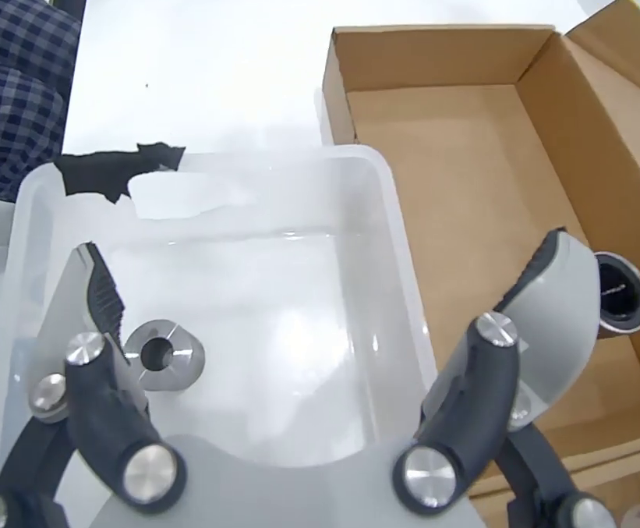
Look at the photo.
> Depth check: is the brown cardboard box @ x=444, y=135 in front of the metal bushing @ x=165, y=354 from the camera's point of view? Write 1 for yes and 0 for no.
0
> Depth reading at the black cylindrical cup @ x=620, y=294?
around 23.6 cm
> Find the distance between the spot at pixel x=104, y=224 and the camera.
around 24.1 cm
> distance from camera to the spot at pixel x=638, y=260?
around 28.1 cm
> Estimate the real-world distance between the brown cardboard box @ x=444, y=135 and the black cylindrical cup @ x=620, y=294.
around 18.6 cm
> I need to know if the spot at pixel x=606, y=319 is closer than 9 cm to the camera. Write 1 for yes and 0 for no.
0
